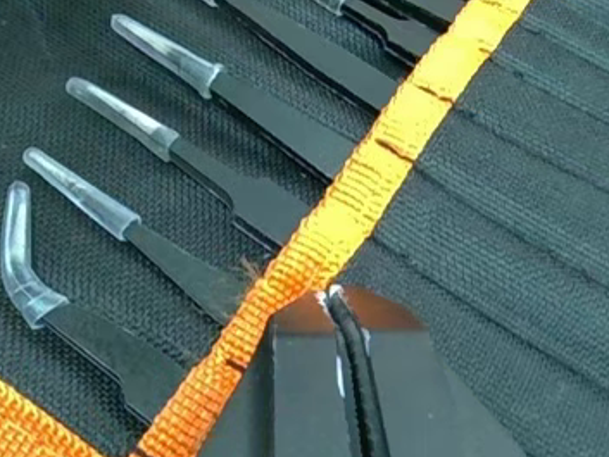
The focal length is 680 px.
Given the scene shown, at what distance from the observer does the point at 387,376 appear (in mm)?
70

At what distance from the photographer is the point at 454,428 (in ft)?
0.213

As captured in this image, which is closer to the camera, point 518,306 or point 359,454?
point 359,454

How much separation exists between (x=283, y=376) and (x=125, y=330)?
37 millimetres

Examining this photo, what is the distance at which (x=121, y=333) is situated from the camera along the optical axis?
10.0 cm

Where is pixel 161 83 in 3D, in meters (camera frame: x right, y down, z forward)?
(-0.027, -0.027, 0.125)

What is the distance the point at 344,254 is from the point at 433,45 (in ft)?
0.159

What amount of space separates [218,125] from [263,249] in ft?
0.084

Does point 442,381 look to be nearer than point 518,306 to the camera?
Yes

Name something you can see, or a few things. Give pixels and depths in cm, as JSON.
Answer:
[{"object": "tweezers", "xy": [228, 183], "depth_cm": 11.6}]

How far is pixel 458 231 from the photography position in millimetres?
113

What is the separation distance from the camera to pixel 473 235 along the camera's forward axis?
11.3 centimetres

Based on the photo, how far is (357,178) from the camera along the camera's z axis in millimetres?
118

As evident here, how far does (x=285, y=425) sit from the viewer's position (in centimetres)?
6.4

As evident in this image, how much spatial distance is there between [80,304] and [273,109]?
0.049 metres

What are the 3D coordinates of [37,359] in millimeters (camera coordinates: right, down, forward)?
(-40, 19, 97)

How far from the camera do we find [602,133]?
0.421ft
